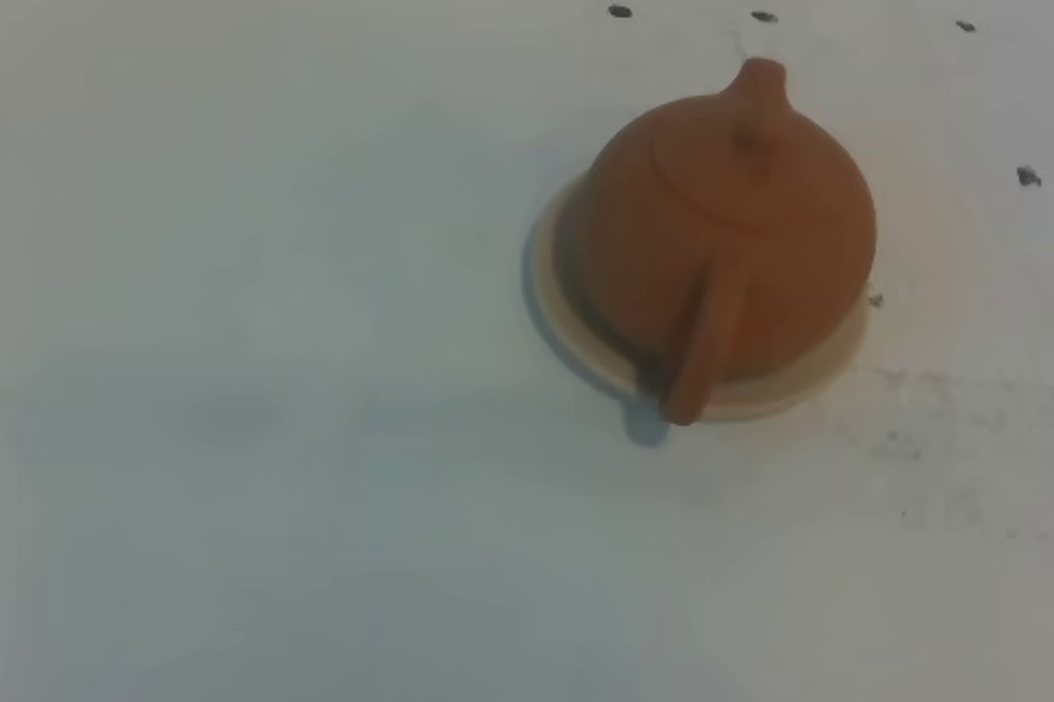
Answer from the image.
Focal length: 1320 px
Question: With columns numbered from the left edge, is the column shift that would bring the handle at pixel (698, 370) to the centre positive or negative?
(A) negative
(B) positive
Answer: A

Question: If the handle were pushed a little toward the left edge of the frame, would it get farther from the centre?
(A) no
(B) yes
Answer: A

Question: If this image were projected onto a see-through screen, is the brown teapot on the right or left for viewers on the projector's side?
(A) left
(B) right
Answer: B

